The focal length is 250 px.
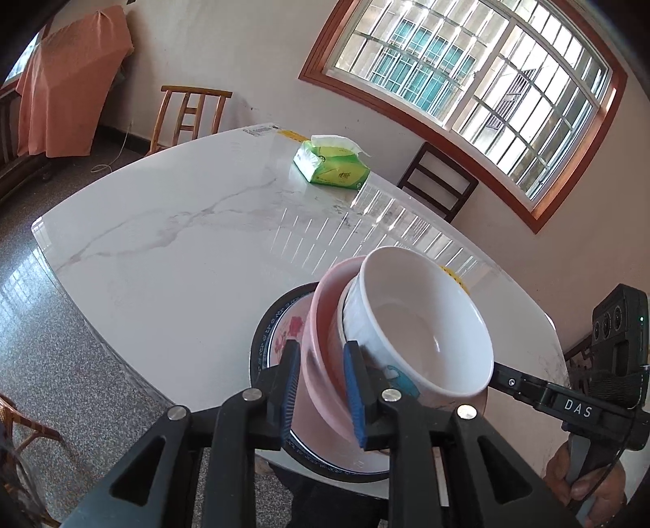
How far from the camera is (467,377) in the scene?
0.449ft

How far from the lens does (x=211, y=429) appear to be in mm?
63

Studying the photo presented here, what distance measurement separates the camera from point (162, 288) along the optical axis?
208mm

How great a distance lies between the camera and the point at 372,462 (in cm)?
14.4

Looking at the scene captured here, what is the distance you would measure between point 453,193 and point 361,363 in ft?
4.151

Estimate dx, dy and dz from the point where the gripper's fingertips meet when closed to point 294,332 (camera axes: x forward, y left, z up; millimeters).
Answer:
(72, 22, -8)

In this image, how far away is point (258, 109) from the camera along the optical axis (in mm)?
1082

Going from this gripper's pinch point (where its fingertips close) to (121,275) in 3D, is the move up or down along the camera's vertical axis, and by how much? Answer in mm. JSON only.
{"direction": "up", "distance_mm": 40}

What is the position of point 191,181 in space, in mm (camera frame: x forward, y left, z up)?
(327, 200, 154)

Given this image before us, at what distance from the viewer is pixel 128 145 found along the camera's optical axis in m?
1.359

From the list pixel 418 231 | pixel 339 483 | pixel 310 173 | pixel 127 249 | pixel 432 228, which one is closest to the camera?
pixel 339 483

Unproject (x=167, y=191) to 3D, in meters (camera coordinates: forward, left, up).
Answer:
(0.293, 0.219, 0.128)

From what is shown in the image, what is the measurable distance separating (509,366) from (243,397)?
496 millimetres

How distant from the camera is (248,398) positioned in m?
0.071

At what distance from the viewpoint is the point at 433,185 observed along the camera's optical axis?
42.92 inches

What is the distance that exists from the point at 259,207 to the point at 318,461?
1.059 feet

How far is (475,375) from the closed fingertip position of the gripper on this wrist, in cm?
10.7

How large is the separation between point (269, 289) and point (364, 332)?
169 mm

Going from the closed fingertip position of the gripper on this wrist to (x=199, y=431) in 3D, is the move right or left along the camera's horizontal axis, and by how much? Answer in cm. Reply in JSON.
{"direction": "left", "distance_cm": 3.8}

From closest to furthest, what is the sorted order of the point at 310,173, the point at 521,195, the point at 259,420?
1. the point at 259,420
2. the point at 310,173
3. the point at 521,195

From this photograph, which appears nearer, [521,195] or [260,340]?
[260,340]

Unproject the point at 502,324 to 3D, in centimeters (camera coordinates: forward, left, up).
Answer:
(44.0, -40.5, -9.7)

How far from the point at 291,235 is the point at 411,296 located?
204 mm

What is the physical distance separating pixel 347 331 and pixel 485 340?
4.35 inches

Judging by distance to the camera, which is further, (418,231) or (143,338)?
(418,231)

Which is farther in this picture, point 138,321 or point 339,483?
point 138,321

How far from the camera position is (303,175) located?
1.543 feet
